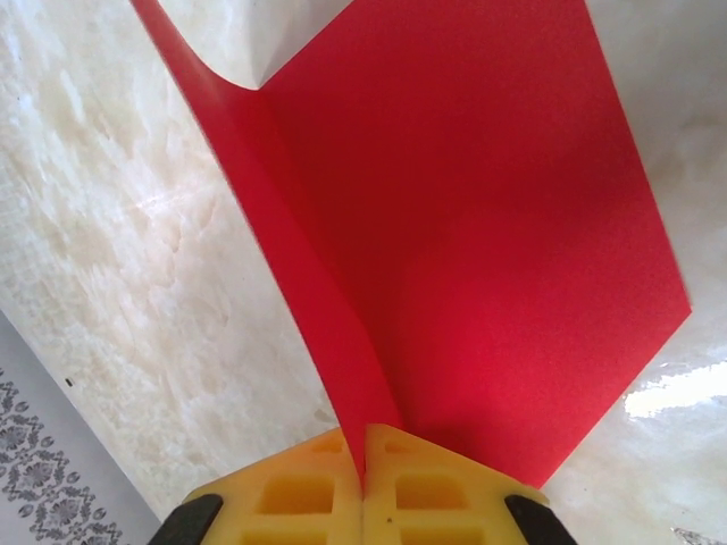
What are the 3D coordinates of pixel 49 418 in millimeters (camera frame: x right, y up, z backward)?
(-412, -185, -579)

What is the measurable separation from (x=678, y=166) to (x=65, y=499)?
70.8cm

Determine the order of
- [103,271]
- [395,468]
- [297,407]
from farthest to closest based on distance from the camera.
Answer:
1. [103,271]
2. [297,407]
3. [395,468]

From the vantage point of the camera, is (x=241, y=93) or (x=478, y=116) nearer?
(x=478, y=116)

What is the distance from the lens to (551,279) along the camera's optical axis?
110 mm

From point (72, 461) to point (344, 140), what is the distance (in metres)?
0.642

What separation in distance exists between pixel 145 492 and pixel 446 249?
556 mm

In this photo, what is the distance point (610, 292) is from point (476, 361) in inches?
1.64

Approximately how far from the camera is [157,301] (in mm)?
267

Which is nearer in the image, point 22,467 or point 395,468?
point 395,468

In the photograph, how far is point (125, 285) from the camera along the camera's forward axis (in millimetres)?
286

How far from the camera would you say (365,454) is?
0.076 m

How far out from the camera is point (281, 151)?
13.7cm

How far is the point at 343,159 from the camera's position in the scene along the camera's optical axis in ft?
0.422

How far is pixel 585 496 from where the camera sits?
13.7 cm

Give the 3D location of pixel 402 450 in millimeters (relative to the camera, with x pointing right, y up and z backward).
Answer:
(7, -31, -79)

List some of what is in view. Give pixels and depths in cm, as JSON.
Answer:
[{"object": "sheet", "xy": [477, 216], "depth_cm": 11.4}]

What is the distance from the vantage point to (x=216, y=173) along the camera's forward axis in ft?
0.590
